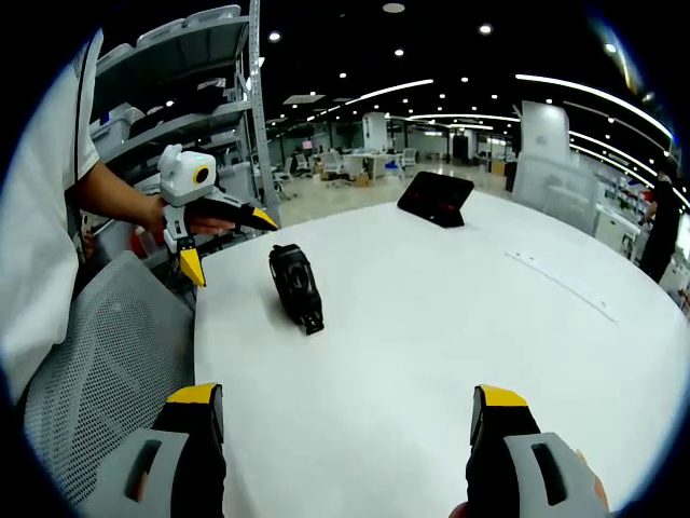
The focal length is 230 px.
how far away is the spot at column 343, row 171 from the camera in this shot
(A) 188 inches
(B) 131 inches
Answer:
(A)
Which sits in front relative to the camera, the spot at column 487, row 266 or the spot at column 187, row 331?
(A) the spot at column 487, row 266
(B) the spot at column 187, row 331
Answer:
(B)
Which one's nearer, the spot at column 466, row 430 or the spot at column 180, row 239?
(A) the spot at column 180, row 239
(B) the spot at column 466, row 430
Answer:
(B)
